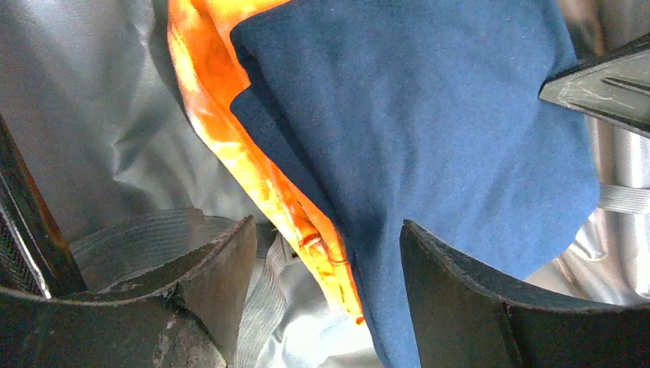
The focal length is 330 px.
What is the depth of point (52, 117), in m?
0.13
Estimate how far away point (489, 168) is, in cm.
21.3
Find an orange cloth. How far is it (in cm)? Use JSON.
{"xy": [213, 78], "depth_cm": 16.7}
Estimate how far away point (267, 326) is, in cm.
19.7
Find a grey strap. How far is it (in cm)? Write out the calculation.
Location: (624, 199)
Endpoints: (623, 212), (626, 187)
Apparent size = √((626 − 623)² + (212 − 187)²) = 25 px
Physical size ≈ 2.2 cm
Distance = focal length × physical size ÷ apparent size = 330 × 2.2 ÷ 25 = 29.0 cm
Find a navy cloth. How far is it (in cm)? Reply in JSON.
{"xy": [391, 109], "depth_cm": 16.2}
